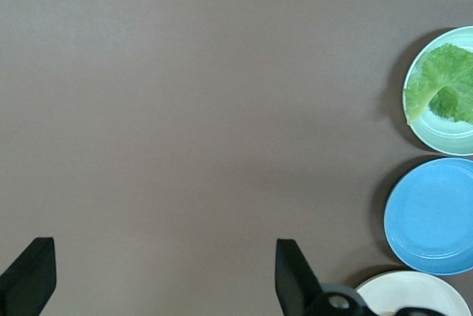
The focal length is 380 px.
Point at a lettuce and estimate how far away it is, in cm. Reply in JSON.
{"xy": [451, 82], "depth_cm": 57.3}
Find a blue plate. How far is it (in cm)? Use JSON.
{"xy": [440, 208], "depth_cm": 61.3}
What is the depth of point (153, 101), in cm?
61.1
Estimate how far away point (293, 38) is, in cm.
59.1
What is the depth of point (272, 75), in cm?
59.9
